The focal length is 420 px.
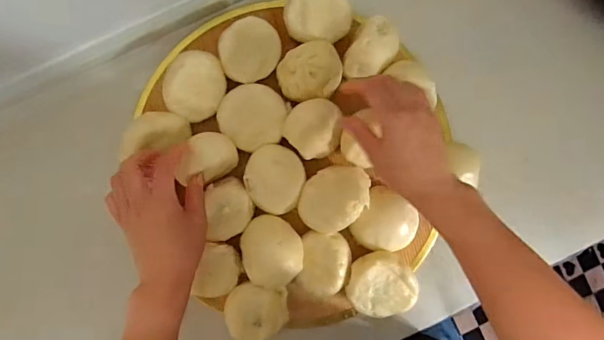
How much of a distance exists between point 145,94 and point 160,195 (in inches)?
6.73

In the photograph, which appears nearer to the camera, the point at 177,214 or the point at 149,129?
the point at 177,214

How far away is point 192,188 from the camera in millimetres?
448

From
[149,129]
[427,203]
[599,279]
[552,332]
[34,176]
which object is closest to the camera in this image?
[552,332]

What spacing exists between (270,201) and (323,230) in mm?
69

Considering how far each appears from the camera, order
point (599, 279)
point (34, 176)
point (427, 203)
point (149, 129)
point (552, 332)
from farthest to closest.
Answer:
point (599, 279)
point (34, 176)
point (149, 129)
point (427, 203)
point (552, 332)

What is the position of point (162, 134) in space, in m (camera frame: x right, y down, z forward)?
(-0.157, -0.040, 0.472)

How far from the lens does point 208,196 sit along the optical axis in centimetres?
48.7

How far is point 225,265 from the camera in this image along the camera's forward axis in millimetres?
482

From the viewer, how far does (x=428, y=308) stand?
55.2 centimetres

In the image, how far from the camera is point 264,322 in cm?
48.6

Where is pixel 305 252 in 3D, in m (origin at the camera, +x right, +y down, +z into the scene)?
(0.004, 0.098, 0.498)

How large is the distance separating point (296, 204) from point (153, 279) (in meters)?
0.184

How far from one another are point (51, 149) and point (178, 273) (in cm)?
31.2

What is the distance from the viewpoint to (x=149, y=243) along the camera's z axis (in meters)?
0.393

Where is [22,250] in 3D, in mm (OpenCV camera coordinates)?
(-381, 110, 573)

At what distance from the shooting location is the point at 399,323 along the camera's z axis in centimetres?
55.8

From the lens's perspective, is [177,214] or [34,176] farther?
[34,176]

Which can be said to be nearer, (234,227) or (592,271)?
(234,227)

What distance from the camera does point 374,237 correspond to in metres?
0.509

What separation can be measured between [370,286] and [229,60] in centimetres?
30.7

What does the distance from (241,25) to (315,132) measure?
5.64 inches

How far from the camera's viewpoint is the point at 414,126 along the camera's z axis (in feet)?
1.260
